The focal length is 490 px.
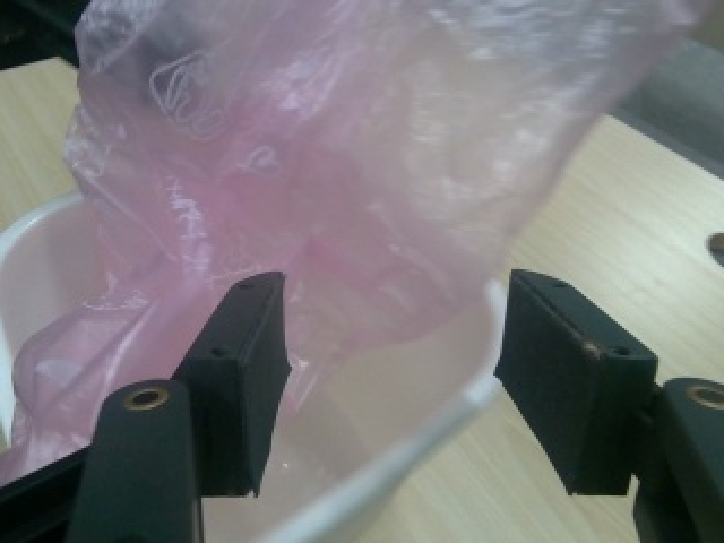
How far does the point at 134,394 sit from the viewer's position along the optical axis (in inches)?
2.59

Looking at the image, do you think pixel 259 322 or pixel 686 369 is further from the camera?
pixel 686 369

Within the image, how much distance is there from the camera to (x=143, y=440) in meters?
0.057

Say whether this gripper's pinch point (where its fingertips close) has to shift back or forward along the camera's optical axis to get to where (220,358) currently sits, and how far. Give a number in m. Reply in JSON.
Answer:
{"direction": "back", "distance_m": 0.043}

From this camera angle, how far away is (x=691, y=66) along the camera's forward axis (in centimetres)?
207.8

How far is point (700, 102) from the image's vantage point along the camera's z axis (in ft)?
6.261

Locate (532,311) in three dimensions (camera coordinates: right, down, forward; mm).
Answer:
(31, 7, 89)

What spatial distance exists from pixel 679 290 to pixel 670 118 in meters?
1.808

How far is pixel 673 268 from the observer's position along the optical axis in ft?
1.236

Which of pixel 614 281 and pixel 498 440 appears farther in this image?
pixel 614 281

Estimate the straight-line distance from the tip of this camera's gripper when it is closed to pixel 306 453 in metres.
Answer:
0.179

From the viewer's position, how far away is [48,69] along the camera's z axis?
45.8 cm

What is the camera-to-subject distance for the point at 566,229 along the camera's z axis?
1.284 ft

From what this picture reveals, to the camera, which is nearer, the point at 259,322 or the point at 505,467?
the point at 259,322

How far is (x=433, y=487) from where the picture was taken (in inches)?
10.21

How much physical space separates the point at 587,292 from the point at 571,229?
6.3 cm

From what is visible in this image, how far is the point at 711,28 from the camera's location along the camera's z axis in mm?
1376

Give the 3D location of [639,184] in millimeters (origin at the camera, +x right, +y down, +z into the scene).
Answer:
(244, -77, 437)

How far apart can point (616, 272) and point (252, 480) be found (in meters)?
0.360

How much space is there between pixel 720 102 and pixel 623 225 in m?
2.018

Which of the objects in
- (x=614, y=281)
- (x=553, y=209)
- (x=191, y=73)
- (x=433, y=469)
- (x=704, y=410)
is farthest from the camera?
(x=553, y=209)

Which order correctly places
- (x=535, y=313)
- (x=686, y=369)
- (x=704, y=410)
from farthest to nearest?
(x=686, y=369)
(x=535, y=313)
(x=704, y=410)

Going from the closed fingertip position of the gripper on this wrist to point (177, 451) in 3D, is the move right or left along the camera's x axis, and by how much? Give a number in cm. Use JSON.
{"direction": "left", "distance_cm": 2.7}

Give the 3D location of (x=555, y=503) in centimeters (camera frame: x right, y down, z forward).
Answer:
(10.2, 12.3, 26.0)

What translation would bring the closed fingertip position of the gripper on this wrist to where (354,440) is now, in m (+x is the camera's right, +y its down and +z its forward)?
(-0.010, 0.085, 0.159)

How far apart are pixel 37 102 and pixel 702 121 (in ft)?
6.962

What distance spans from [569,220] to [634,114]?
1724 mm
